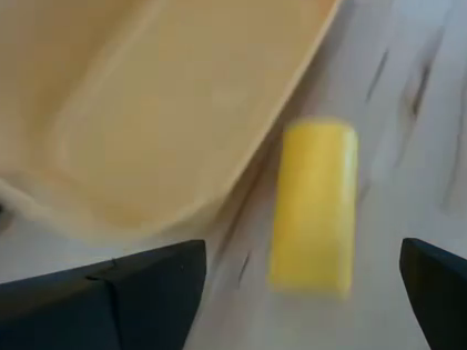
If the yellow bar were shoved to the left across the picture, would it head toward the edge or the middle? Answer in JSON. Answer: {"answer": "the middle"}
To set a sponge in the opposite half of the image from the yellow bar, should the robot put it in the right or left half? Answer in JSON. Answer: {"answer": "left"}
